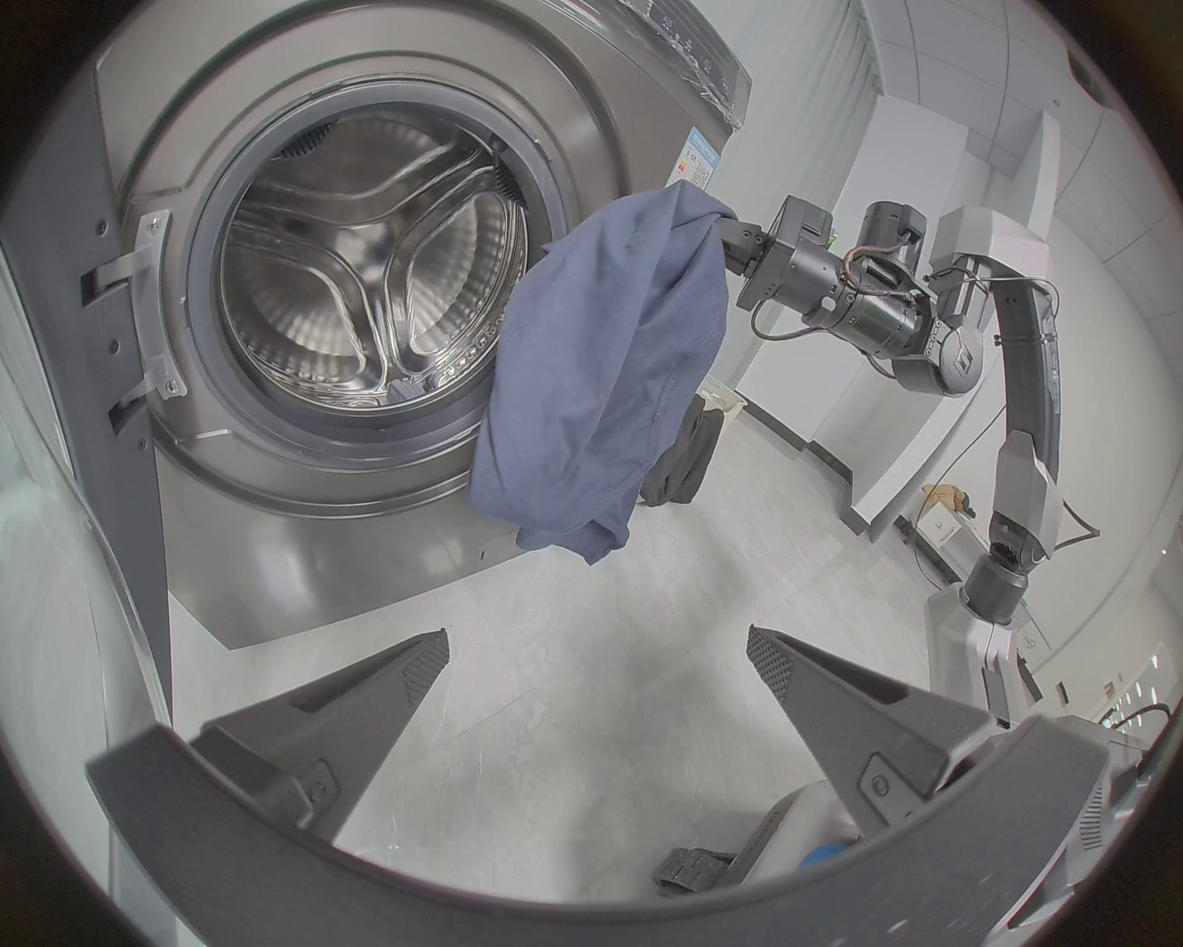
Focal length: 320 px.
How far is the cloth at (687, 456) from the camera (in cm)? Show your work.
True size ~ 28.3 cm
Endpoints: (658, 505), (716, 409)
Size in pixels = sqrt((716 - 658)**2 + (505 - 409)**2) = 112 px
Distance = focal length * true size / size in pixels = 320 * 28.3 / 112 = 80.9 cm
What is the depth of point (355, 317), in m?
0.39
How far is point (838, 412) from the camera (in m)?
1.98
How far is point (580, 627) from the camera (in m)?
0.55
